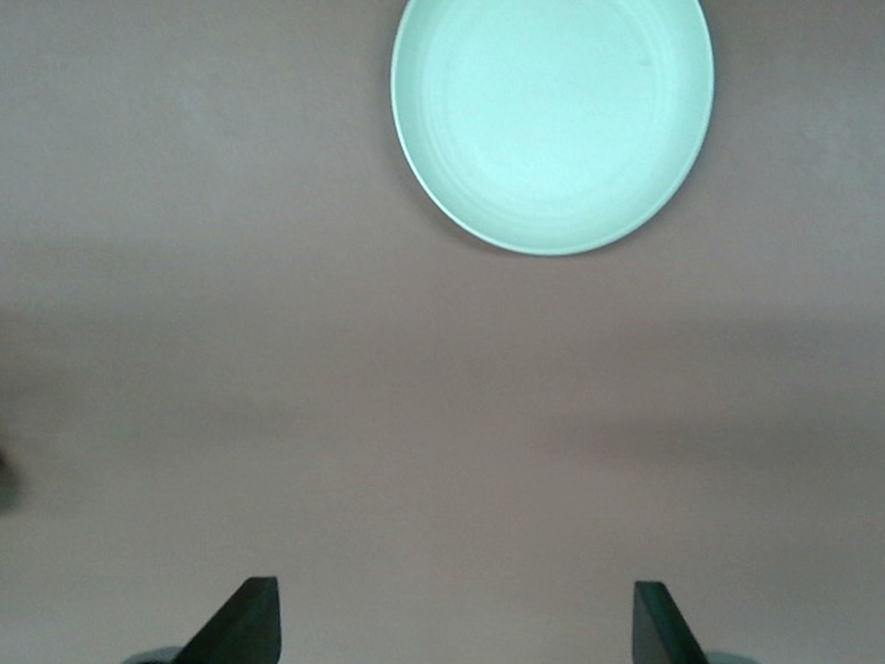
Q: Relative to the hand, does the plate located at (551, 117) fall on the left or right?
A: right
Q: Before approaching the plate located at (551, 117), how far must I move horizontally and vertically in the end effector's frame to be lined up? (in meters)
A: 0.051 to the right, 0.218 up
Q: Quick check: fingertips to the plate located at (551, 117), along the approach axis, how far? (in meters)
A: 0.309
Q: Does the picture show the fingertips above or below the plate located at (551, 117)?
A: below
